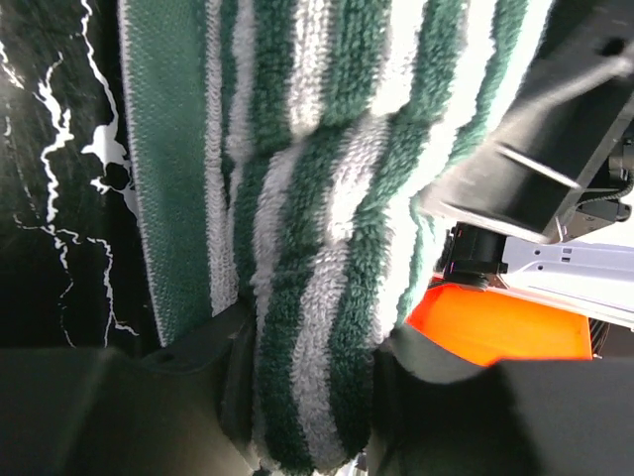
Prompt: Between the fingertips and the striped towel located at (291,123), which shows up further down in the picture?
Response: the fingertips

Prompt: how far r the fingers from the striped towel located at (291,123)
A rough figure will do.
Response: about 3in

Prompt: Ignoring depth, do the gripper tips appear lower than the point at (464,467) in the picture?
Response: no

